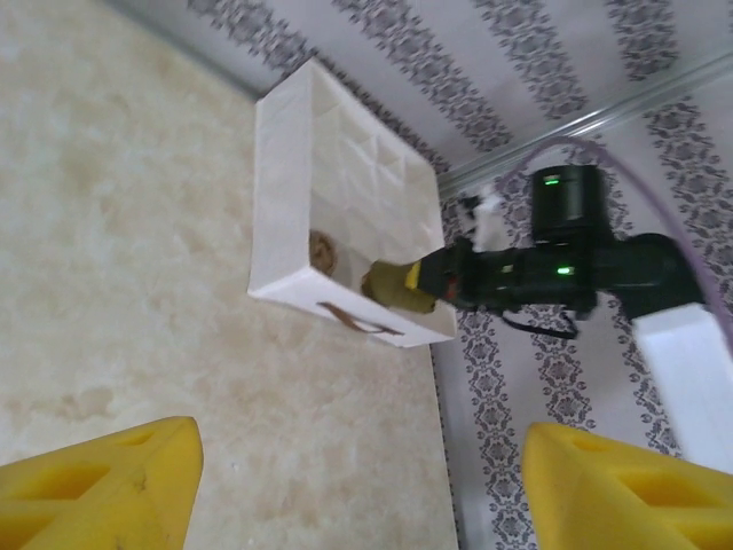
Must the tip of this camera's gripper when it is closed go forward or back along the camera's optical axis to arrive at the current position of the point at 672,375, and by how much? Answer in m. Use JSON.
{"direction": "forward", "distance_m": 0.261}

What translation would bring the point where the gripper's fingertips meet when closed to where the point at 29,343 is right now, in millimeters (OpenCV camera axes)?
(-260, 16, 256)

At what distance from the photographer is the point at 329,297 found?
1.761 feet

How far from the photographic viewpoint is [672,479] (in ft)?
0.231

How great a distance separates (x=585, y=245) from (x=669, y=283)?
7.4 cm

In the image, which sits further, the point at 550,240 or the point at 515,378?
the point at 515,378

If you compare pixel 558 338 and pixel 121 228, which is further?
pixel 558 338

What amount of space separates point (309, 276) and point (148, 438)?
0.402 metres

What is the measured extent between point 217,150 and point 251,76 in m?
0.165

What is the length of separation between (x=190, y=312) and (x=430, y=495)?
0.485 metres

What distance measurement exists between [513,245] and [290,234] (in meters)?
0.514

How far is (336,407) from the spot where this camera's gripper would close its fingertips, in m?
0.529

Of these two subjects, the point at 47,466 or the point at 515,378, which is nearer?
the point at 47,466

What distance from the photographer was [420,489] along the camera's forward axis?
0.698m

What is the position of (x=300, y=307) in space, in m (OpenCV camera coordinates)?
(-0.076, 0.038, 0.591)

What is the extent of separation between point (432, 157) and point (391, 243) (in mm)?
315

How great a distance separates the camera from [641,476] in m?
0.071

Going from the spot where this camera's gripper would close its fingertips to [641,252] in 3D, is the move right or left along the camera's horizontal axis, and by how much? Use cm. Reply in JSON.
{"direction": "right", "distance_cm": 22.8}

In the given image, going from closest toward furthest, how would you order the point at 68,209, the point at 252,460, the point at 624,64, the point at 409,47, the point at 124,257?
the point at 68,209
the point at 124,257
the point at 252,460
the point at 409,47
the point at 624,64

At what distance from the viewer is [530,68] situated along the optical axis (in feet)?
2.302

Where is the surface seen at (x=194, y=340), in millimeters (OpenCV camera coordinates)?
(-170, 64, 465)

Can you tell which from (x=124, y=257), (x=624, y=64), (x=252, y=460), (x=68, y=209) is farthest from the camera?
(x=624, y=64)

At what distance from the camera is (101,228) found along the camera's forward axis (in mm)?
422

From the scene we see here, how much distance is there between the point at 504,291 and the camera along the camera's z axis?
445 mm

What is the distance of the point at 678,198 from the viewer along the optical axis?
0.702 meters

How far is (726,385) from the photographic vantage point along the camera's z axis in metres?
0.337

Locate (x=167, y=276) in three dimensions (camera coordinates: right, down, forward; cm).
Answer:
(-19.7, -0.2, 46.2)
